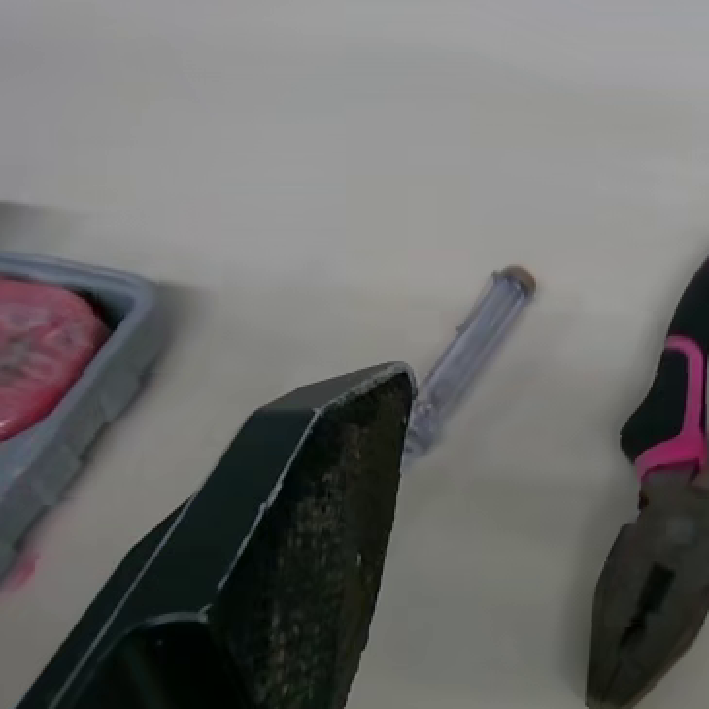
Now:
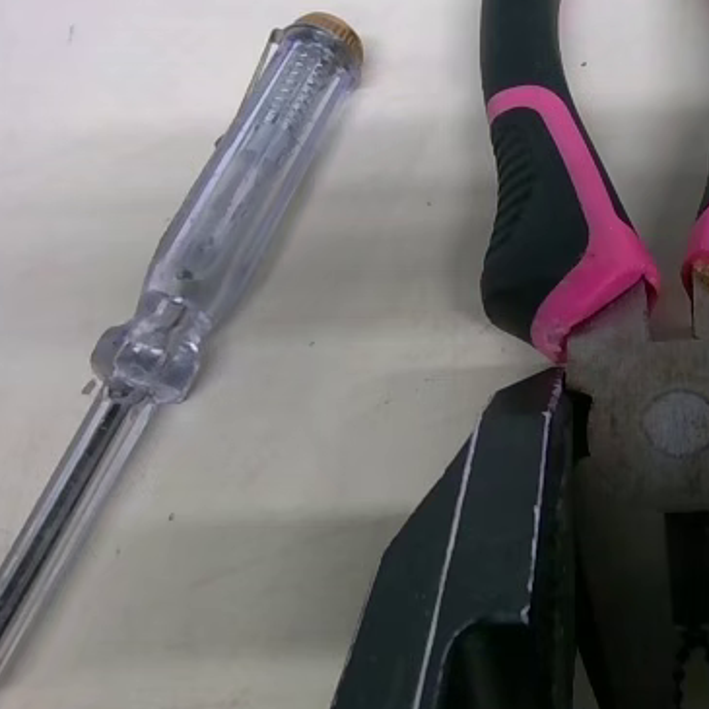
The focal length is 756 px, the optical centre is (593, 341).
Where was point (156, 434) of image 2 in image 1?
[403, 468]
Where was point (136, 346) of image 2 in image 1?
[410, 426]
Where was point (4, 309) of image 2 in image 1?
hidden
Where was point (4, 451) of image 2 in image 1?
hidden
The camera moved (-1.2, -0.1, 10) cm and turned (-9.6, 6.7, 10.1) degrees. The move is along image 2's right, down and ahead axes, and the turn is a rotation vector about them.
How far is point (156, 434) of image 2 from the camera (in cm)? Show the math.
Same point in image 1: (403, 468)
Lens distortion: small
Corrected for the turn = (403, 468) rotated by (9.6, -6.7, -10.1) degrees = (325, 382)
Shift in x = 325 - 156 = 169 px
Pixels from centre = 325 - 593 = -268 px
Depth = (focal length * move right - pixels from centre * move ahead) / shift = (756 * (-1.2) - (-268) * 10) / 169 = (-907.2 - (-2680)) / 169 = 1772.8 / 169 = 10.5 cm
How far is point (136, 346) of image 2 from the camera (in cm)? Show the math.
Same point in image 1: (410, 426)
Lens distortion: small
Corrected for the turn = (410, 426) rotated by (9.6, -6.7, -10.1) degrees = (323, 340)
Shift in x = 323 - 136 = 187 px
Pixels from centre = 323 - 593 = -270 px
Depth = (focal length * move right - pixels from centre * move ahead) / shift = (756 * (-1.2) - (-270) * 10) / 187 = (-907.2 - (-2700)) / 187 = 1792.8 / 187 = 9.6 cm
